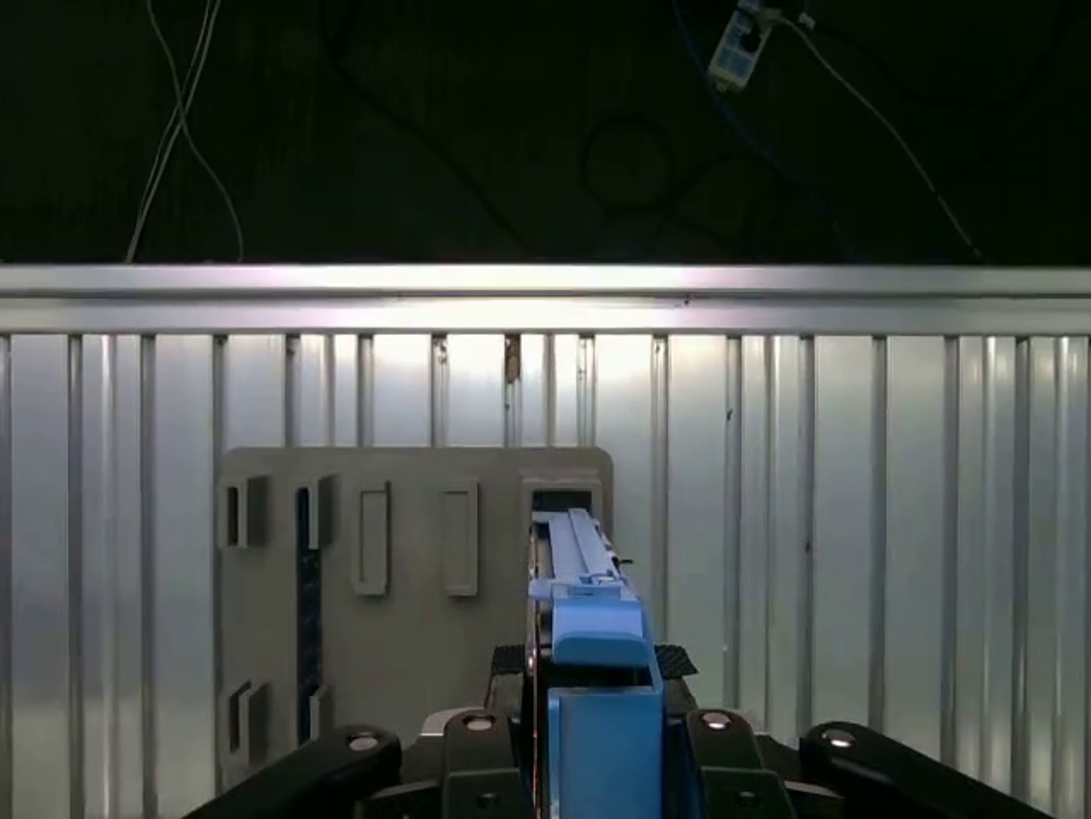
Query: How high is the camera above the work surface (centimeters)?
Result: 36.5
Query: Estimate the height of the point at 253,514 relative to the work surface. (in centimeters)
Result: 2.3
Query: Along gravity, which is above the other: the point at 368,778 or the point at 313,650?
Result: point at 368,778
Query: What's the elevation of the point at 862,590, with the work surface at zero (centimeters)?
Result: 0.0
